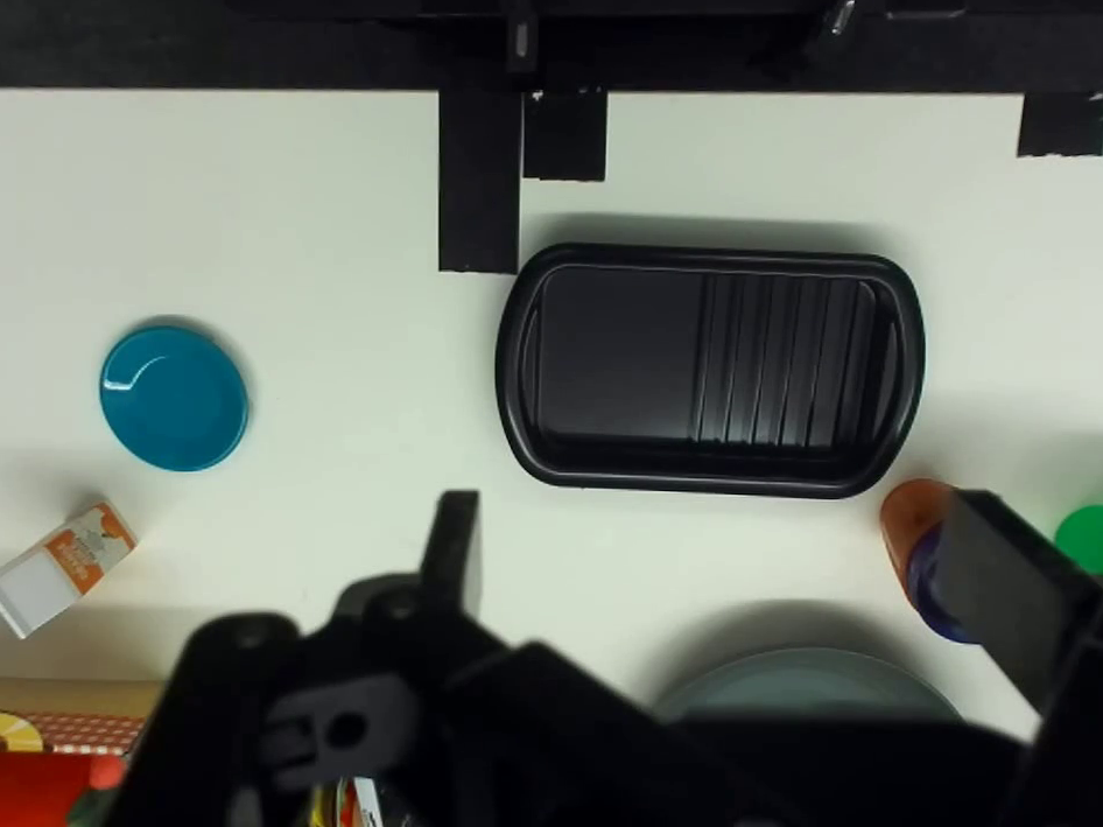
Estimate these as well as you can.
Where the grey plate located at (807,681) is the reference, is the black tray located at (620,359) right or left of it in the photo?
Left.
Is the black tray located at (620,359) too big across to fit between gripper fingers set to 7.5 centimeters?
Yes.
To bring the black tray located at (620,359) over to the grey plate located at (807,681), does the robot need to move it down or up in the image?
Down.
